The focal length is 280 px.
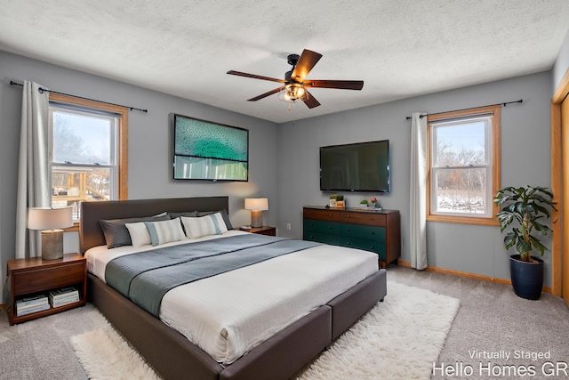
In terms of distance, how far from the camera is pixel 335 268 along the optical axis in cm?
251

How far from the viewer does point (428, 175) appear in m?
4.35

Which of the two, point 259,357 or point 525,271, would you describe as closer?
point 259,357

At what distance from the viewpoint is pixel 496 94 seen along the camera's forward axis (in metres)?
3.74

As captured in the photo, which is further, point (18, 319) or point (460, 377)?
point (18, 319)

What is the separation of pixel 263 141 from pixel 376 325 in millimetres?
4186

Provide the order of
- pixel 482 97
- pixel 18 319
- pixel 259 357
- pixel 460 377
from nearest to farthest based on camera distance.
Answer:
pixel 259 357 < pixel 460 377 < pixel 18 319 < pixel 482 97

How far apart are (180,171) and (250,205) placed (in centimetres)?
137

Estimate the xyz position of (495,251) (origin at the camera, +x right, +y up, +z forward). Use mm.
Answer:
(2818, -819, 3777)

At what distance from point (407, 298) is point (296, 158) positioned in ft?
11.6

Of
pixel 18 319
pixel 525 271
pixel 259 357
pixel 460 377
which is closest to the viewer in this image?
pixel 259 357

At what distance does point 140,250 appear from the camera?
313cm

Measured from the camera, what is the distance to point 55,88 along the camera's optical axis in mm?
3283

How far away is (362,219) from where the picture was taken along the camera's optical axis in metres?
4.45

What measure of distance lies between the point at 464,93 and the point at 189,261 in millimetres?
4186

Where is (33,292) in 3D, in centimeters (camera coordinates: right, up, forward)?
(-240, -98, 271)

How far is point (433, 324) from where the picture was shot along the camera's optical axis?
262 centimetres

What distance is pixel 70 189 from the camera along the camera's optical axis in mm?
3518

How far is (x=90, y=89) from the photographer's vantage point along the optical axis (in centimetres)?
354

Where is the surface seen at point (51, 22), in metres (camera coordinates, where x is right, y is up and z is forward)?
(-2.02, 1.44, 2.45)

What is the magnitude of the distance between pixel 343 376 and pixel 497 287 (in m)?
2.84

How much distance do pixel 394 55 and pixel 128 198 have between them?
376 centimetres

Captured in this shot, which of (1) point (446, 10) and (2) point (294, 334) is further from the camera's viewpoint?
(1) point (446, 10)
